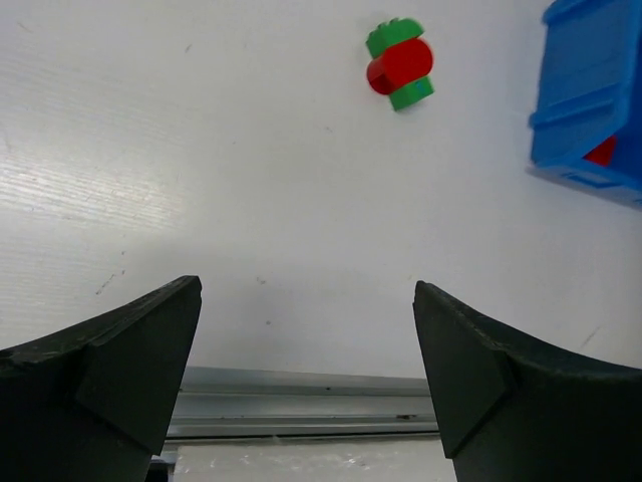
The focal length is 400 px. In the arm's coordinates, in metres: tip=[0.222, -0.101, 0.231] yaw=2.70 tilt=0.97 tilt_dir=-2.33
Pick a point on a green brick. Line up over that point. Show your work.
Green brick: at (415, 90)
Going straight down, the gripper lands at: (212, 267)
Error right in the picture ≈ 0.187 m
Error up in the picture ≈ 0.173 m
Picture right, in the arm's axes = (cos(yaw), sin(yaw)) = (cos(2.70), sin(2.70)) = (-0.904, 0.427)
Picture up, in the arm's axes = (-sin(yaw), cos(yaw)) = (-0.427, -0.904)
Move = error right * picture right + error up * picture up = 0.187 * (-0.904, 0.427) + 0.173 * (-0.427, -0.904) = (-0.243, -0.077) m
New position = tip + move = (0.222, -0.101) + (-0.243, -0.077) = (-0.021, -0.178) m
Length of the move = sqrt((-0.243)^2 + (-0.077)^2) = 0.255 m
Already lined up (within 0.02 m)? 0.255 >= 0.02, so no
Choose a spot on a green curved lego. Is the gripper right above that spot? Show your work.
Green curved lego: at (393, 32)
Going straight down, the gripper lands at: (212, 267)
Error right in the picture ≈ 0.161 m
Error up in the picture ≈ 0.226 m
Picture right, in the arm's axes = (cos(yaw), sin(yaw)) = (cos(2.70), sin(2.70)) = (-0.904, 0.427)
Picture up, in the arm's axes = (-sin(yaw), cos(yaw)) = (-0.427, -0.904)
Move = error right * picture right + error up * picture up = 0.161 * (-0.904, 0.427) + 0.226 * (-0.427, -0.904) = (-0.242, -0.136) m
New position = tip + move = (0.222, -0.101) + (-0.242, -0.136) = (-0.020, -0.237) m
Length of the move = sqrt((-0.242)^2 + (-0.136)^2) = 0.278 m
Lined up (within 0.02 m)? 0.278 >= 0.02, so no
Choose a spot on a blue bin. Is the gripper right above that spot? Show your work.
Blue bin: at (589, 102)
Going straight down, the gripper lands at: (212, 267)
Error right in the picture ≈ 0.375 m
Error up in the picture ≈ 0.175 m
Picture right, in the arm's axes = (cos(yaw), sin(yaw)) = (cos(2.70), sin(2.70)) = (-0.904, 0.427)
Picture up, in the arm's axes = (-sin(yaw), cos(yaw)) = (-0.427, -0.904)
Move = error right * picture right + error up * picture up = 0.375 * (-0.904, 0.427) + 0.175 * (-0.427, -0.904) = (-0.414, 0.002) m
New position = tip + move = (0.222, -0.101) + (-0.414, 0.002) = (-0.192, -0.099) m
Length of the move = sqrt((-0.414)^2 + 0.002^2) = 0.414 m
Lined up (within 0.02 m)? 0.414 >= 0.02, so no
